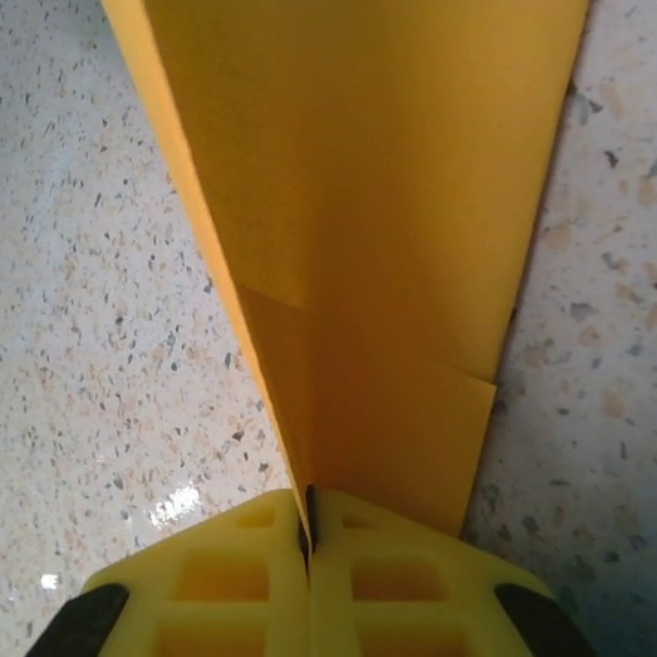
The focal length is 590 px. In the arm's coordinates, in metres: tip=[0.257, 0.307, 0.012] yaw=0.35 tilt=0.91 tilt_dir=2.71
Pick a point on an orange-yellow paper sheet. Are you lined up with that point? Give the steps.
Orange-yellow paper sheet: pixel (353, 99)
Spot straight below the gripper: (337, 514)
Offset right in the image ≈ 0.018 m
Offset up in the image ≈ 0.061 m
Image right, in the arm's axes = (cos(yaw), sin(yaw)) = (cos(0.35), sin(0.35)) = (0.939, 0.343)
Image up, in the arm's axes = (-sin(yaw), cos(yaw)) = (-0.343, 0.939)
Move = offset right × image right + offset up × image up = 0.018 × (0.939, 0.343) + 0.061 × (-0.343, 0.939) = (-0.004, 0.063) m
Goal = tip + move = (0.257, 0.307) + (-0.004, 0.063) = (0.253, 0.370) m
Distance to move = √((-0.004)² + 0.063²) = 0.063 m
Lined up (within 0.02 m)? 0.063 ≥ 0.02, so no
